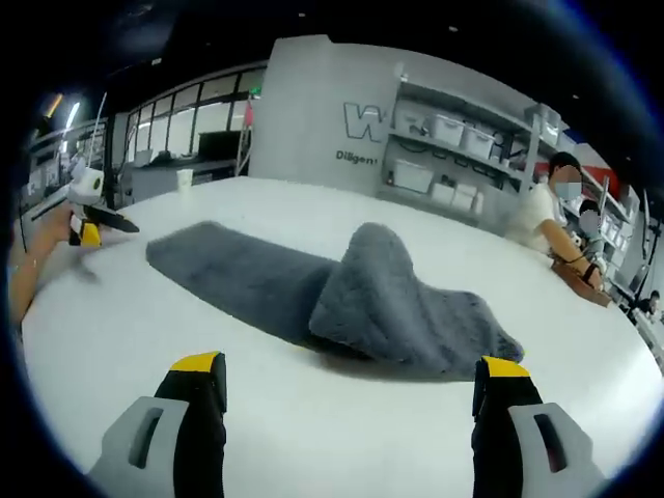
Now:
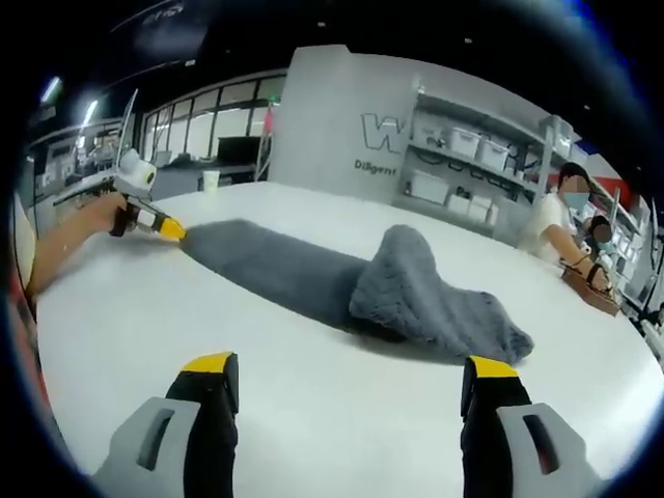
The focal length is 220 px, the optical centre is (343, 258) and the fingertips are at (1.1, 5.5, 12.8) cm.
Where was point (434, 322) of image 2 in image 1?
[407, 338]
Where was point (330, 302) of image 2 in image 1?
[292, 315]
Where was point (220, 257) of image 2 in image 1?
[183, 266]
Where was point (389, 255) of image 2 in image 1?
[357, 261]
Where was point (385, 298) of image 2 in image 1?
[349, 313]
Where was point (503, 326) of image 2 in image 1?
[490, 332]
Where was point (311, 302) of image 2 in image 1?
[273, 315]
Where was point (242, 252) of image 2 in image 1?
[206, 259]
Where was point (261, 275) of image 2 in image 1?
[225, 285]
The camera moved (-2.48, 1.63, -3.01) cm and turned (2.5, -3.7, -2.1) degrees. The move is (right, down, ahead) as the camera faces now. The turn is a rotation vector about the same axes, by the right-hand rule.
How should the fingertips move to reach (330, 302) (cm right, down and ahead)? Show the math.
Match in image 1: (292, 315)
Lens distortion: small
Without the rotation = (292, 315) rotated by (-2.5, 3.7, 2.1) degrees = (304, 323)
Shift in x = 304 − 330 = -26 px
Pixels from centre = 304 − 343 = -39 px
Depth = (focal length × move right − pixels from centre × move ahead) / shift = (220 × (-2.48) − (-39) × (-3.01)) / (-26) = (-545.6 − 117.39) / (-26) = -662.99 / (-26) = 25.5 cm
Right of the camera = (x − centre x) × depth / focal length = (330 − 343) × 25.5 / 220 = -1.5 cm
Down from the camera = (y − centre y) × depth / focal length = (302 − 258) × 25.5 / 220 = 5.1 cm
From the fingertips = (right, down, depth) − fingertips = (-1.5, 5.1, 25.5) − (1.1, 5.5, 12.8) = (-2.6, -0.4, 12.7) cm
Is that point where the fingertips would close? no
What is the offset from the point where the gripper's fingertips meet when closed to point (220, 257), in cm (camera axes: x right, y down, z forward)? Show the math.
Match in image 1: (183, 266)
Lens distortion: too large to triangulate
Estimated depth ≈ 29.1 cm
Right of the camera ≈ -18.3 cm
Down from the camera ≈ -0.1 cm
From the fingertips = (right, down, depth) − fingertips = (-18.3, -0.1, 29.1) − (1.1, 5.5, 12.8) = (-19.4, -5.6, 16.3) cm
Is that point where the fingertips would close? no
